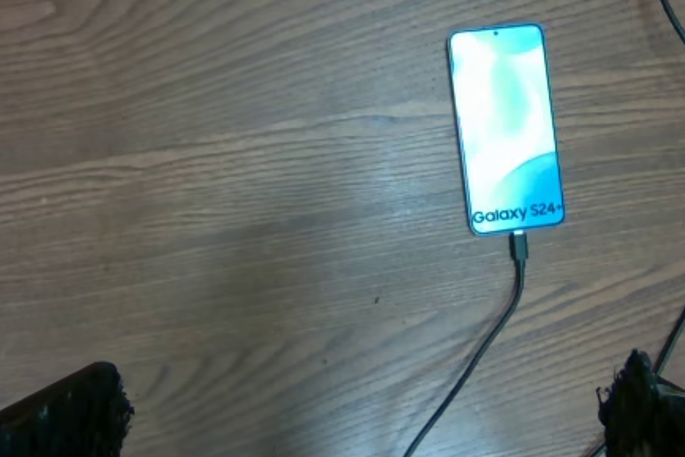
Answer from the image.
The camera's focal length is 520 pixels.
breadth of the phone at (495, 52) (centimetres): 7.4
the phone at (495, 52) max extent (centimetres): 15.8
